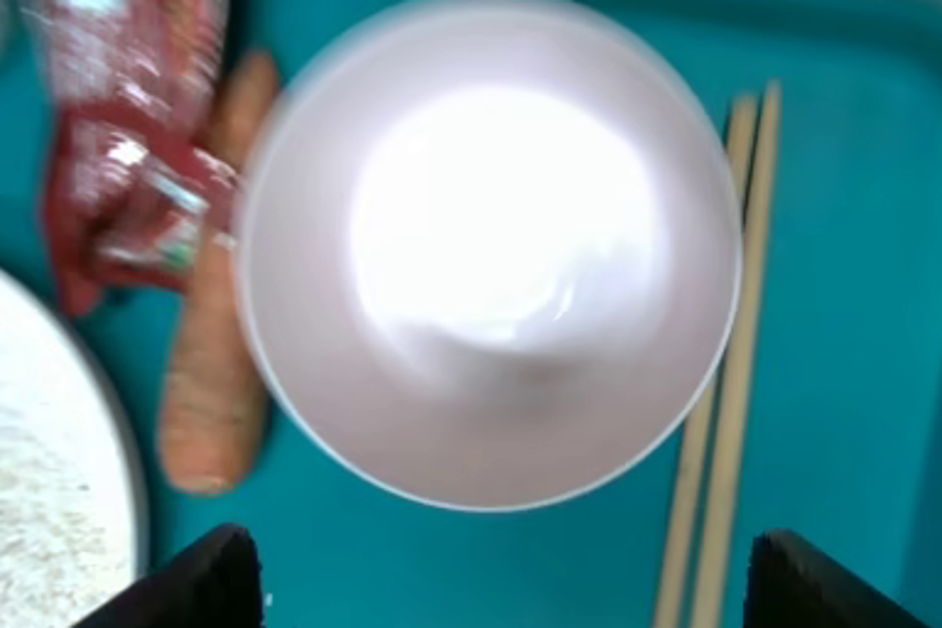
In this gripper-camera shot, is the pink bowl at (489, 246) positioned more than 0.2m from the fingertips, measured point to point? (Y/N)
N
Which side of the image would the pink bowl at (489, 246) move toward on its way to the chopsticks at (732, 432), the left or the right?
right
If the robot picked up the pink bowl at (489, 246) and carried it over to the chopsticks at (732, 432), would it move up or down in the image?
down
